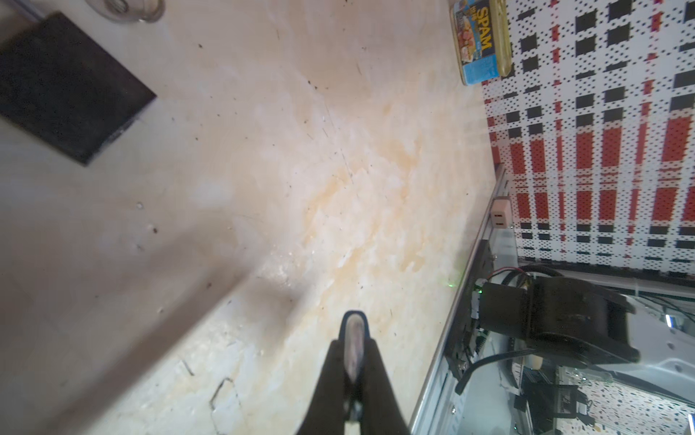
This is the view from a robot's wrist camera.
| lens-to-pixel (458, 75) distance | 33 cm |
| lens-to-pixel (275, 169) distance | 13 cm |
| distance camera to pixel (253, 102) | 12 cm |
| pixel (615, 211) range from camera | 47 cm |
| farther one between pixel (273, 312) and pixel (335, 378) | Pixel (273, 312) |
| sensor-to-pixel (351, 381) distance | 7 cm |
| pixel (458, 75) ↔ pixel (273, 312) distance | 35 cm |
